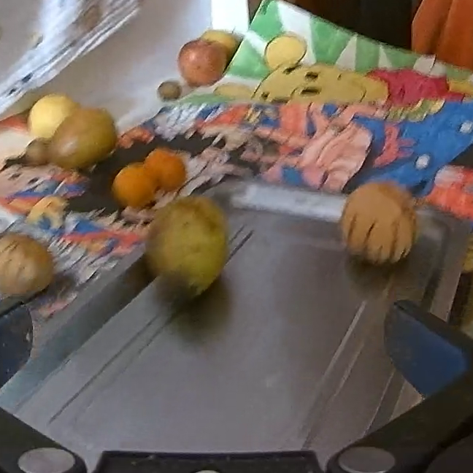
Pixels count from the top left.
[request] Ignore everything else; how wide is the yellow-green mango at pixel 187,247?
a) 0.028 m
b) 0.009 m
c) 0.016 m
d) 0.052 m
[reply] d)
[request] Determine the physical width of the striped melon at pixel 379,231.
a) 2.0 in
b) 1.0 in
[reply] a)
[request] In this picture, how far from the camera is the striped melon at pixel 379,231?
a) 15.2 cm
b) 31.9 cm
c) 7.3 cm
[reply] b)
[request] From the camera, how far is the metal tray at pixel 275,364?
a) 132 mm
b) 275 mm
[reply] b)
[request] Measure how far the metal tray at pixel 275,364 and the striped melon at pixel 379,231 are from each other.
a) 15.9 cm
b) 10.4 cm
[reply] b)
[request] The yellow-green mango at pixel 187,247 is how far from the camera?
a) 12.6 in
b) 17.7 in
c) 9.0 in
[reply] a)
